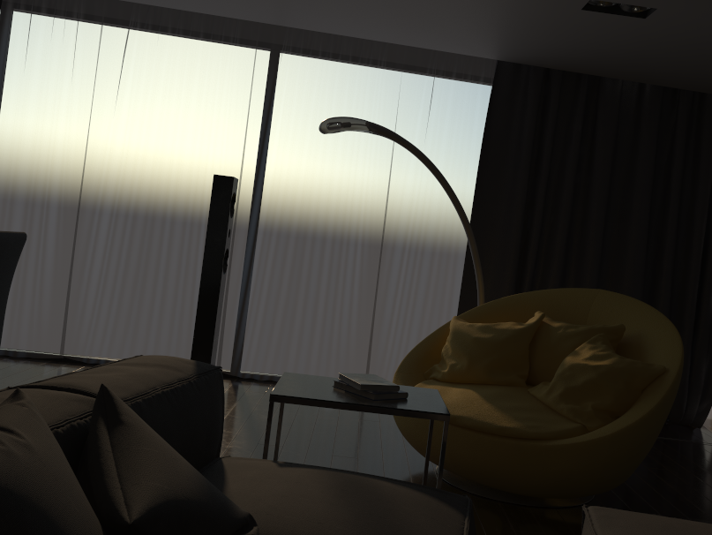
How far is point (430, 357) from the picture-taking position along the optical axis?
4358 mm

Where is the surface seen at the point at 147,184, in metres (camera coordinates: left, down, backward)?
(1.50, -0.61, -5.70)

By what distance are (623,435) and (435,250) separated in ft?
9.21

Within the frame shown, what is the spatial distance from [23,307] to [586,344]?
3.94 meters

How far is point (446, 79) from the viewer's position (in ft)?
19.3

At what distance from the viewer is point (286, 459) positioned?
12.7 ft

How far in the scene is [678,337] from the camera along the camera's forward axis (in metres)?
3.64

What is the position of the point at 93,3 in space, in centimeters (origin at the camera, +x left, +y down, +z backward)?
(187, -188, -561)

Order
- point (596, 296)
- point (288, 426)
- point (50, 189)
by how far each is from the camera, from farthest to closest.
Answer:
point (50, 189)
point (288, 426)
point (596, 296)

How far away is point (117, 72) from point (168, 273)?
1493 mm

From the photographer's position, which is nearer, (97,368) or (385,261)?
(97,368)

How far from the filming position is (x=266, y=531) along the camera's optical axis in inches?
69.0

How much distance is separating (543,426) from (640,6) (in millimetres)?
2259

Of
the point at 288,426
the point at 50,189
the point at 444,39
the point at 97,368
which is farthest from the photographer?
the point at 50,189

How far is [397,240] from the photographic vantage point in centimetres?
588

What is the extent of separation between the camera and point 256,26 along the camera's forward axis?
18.8ft

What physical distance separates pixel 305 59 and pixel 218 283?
341 cm

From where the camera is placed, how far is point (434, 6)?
439 centimetres

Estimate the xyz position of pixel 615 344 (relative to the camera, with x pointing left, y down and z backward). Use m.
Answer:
(-1.33, 0.40, -3.92)

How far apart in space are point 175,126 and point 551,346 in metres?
3.26

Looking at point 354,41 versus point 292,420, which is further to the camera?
point 354,41

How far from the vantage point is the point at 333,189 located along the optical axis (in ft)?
18.9

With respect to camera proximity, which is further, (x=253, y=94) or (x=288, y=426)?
(x=253, y=94)
